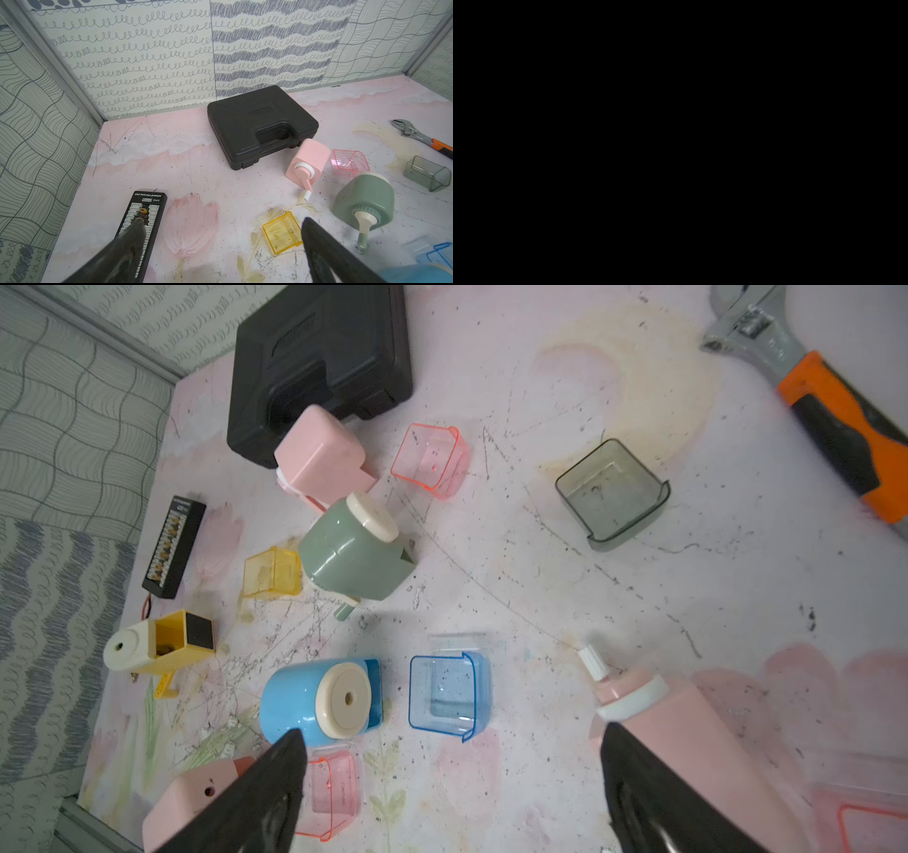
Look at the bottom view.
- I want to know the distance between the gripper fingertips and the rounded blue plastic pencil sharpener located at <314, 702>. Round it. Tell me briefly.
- That's about 6 inches.
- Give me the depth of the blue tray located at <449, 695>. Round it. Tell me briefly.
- About 10 inches.
